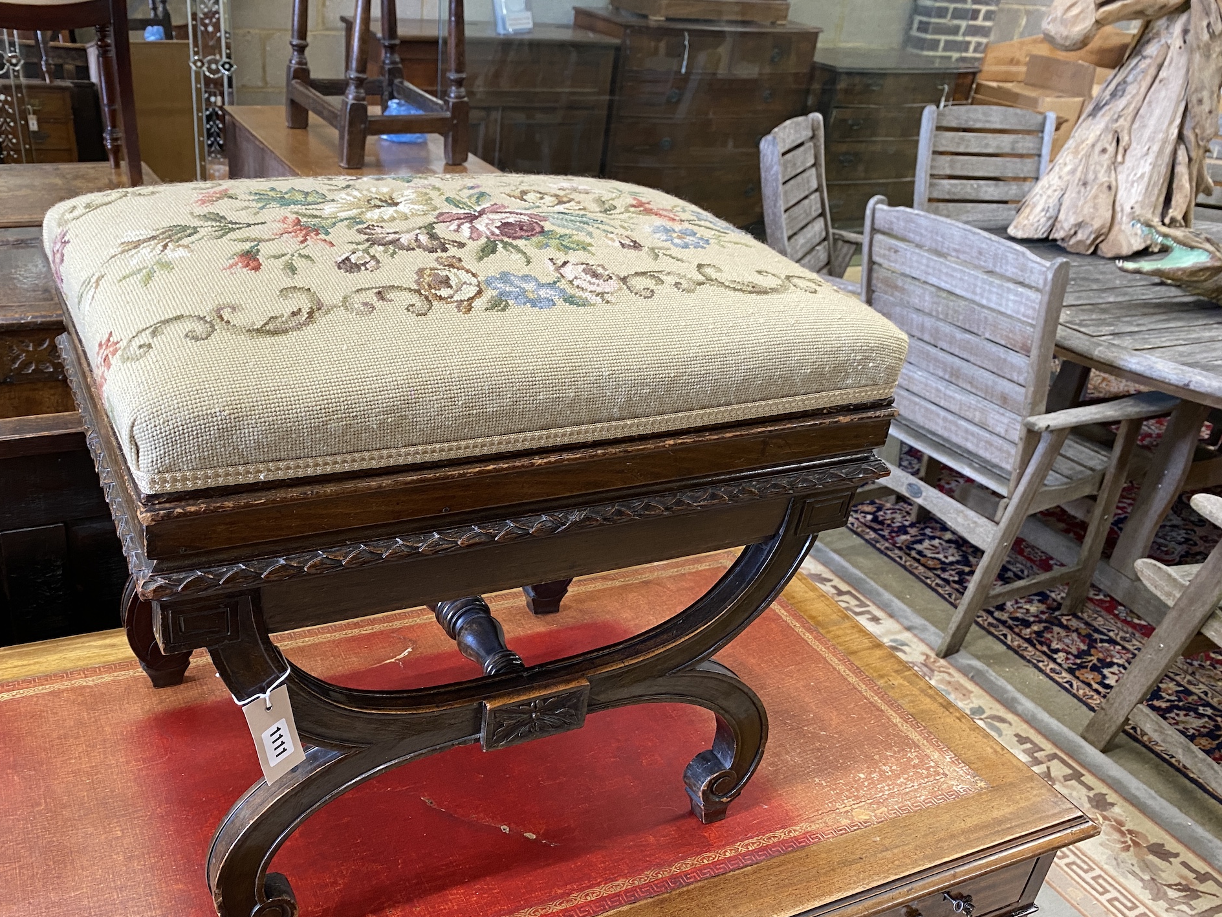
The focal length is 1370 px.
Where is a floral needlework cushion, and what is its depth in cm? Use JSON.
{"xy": [433, 319], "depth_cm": 80.4}
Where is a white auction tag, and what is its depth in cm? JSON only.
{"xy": [275, 734], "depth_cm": 86.8}
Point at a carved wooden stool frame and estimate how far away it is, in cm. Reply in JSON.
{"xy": [479, 557], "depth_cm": 86.1}
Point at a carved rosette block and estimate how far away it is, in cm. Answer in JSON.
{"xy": [532, 716], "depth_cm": 96.3}
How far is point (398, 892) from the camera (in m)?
1.024
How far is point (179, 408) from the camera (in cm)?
71.6
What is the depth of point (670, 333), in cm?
83.6
